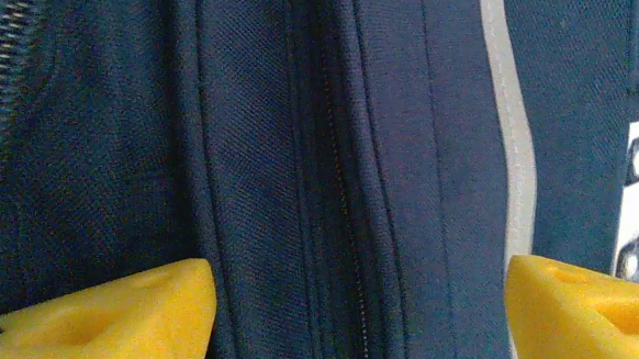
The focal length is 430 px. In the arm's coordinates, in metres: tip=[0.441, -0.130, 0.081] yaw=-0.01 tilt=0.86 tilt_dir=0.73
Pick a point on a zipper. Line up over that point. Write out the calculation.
Zipper: pixel (323, 53)
Where the gripper would land: (333, 270)
Offset right in the image ≈ -0.005 m
Offset up in the image ≈ 0.050 m
Image right, in the arm's axes = (cos(yaw), sin(yaw)) = (cos(-0.01), sin(-0.01)) = (1.000, -0.010)
Image up, in the arm's axes = (-sin(yaw), cos(yaw)) = (0.010, 1.000)
Move = offset right × image right + offset up × image up = -0.005 × (1.000, -0.010) + 0.050 × (0.010, 1.000) = (-0.005, 0.050) m
Goal = tip + move = (0.441, -0.130) + (-0.005, 0.050) = (0.436, -0.080) m
Length of the move = √((-0.005)² + 0.050²) = 0.050 m
Lined up before the move (within 0.02 m)? 0.050 ≥ 0.02, so no
